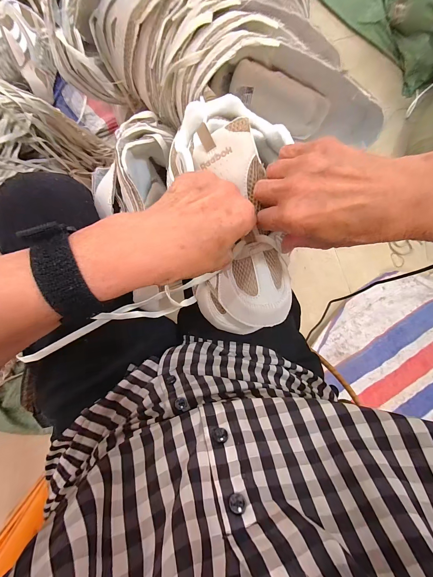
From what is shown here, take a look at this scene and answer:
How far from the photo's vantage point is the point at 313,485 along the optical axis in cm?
17.0

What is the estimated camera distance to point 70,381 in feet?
0.928

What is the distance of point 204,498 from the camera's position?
0.162 m

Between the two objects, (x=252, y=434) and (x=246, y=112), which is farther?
(x=246, y=112)

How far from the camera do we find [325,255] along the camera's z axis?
2.595ft

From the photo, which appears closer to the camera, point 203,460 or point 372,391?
point 203,460

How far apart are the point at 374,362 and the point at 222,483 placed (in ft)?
2.706

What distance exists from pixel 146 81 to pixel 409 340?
994 mm

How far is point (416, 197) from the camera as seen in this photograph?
6.03 inches

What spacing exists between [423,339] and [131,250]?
3.349ft

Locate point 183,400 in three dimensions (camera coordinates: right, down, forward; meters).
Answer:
(-0.034, 0.115, 0.248)

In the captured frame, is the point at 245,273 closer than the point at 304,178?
No

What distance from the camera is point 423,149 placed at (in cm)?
74.4

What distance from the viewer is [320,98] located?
307 millimetres

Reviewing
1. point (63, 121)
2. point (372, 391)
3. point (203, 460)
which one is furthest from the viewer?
point (372, 391)

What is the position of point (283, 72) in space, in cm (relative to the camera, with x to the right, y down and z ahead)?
(7.8, -25.2, 28.5)

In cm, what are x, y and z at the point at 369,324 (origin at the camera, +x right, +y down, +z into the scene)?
(50.9, 12.1, 80.9)

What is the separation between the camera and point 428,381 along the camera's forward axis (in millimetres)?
823

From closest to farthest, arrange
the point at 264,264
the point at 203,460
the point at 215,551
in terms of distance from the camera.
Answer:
the point at 215,551, the point at 203,460, the point at 264,264

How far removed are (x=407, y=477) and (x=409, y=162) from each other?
0.675 feet

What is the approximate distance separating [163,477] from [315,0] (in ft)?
4.481

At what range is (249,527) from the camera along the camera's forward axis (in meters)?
0.151

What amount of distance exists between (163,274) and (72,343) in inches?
7.70
